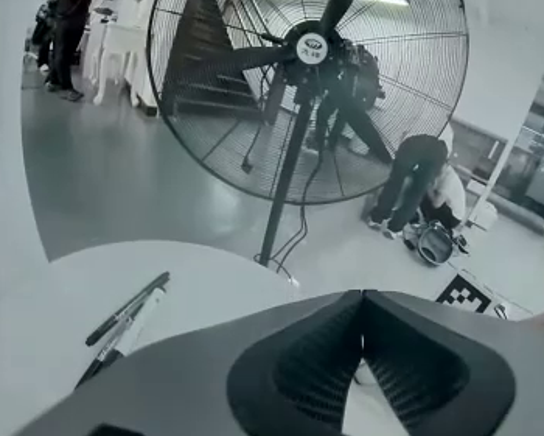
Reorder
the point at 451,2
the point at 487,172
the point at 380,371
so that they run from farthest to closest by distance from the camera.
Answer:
the point at 487,172, the point at 451,2, the point at 380,371

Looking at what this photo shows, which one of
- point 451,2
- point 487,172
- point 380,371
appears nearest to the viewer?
point 380,371

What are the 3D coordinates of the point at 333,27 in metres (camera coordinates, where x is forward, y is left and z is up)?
(0.384, -0.102, 0.401)

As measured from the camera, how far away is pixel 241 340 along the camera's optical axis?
0.260ft

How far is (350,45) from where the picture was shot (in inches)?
16.04

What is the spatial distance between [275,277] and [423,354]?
340 mm

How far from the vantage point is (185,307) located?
1.073 ft

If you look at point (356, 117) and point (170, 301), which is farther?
point (356, 117)

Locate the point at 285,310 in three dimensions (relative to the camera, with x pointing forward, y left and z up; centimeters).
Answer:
(9.7, -0.4, -3.8)

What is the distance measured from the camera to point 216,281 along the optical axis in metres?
0.37

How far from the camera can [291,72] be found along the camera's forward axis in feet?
1.59

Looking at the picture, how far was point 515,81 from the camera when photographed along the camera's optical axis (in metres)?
1.39

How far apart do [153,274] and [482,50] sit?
343.0 centimetres

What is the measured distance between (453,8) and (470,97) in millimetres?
2636

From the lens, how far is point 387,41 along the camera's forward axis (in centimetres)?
38.1

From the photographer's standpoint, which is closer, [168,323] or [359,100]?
[168,323]

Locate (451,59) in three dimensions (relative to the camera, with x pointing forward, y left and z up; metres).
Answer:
(0.355, -0.401, 0.373)

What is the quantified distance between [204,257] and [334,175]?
0.41 meters

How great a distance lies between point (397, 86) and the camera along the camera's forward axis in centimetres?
44.1

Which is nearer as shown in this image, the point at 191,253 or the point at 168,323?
the point at 168,323

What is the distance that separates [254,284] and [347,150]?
0.42 metres

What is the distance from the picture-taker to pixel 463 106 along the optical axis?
193.1cm

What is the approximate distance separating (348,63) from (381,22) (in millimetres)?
121
